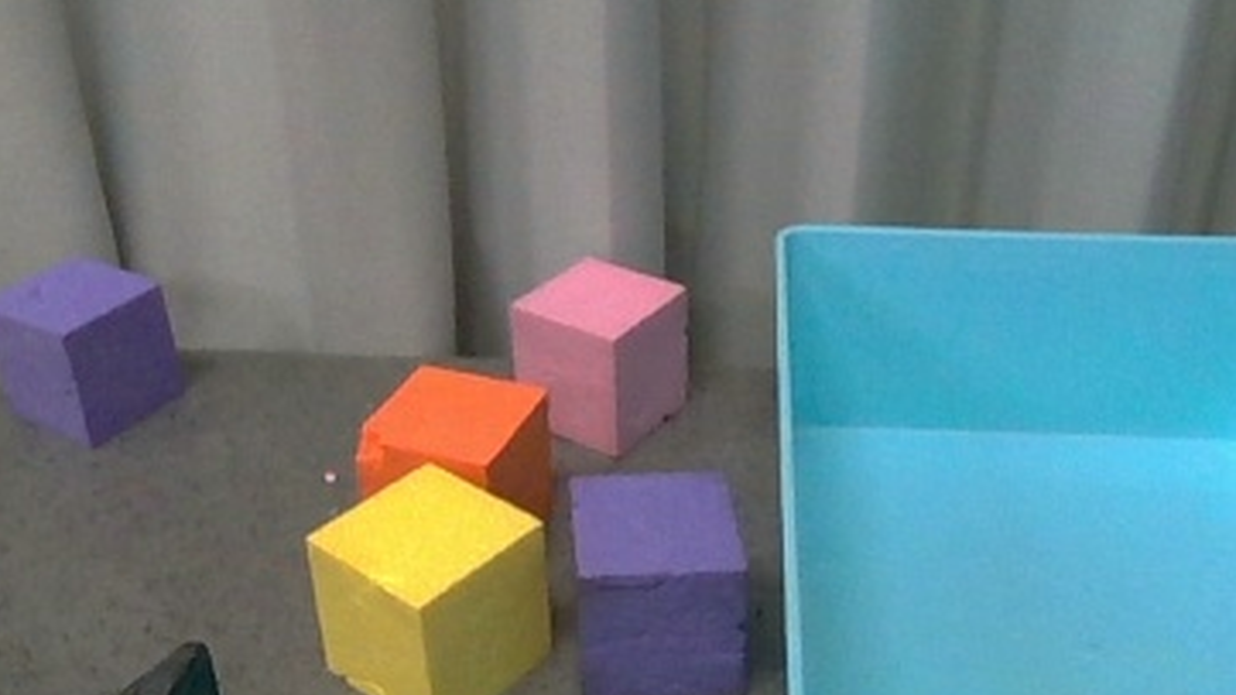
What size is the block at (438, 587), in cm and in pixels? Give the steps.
Actual size ≈ 9.3 cm
Opposite edges: (336, 671), (530, 513)
Apparent size = √((530 - 336)² + (671 - 513)²) = 250 px
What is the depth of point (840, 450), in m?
0.628
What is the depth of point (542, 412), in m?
0.556
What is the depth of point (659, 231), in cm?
68.5
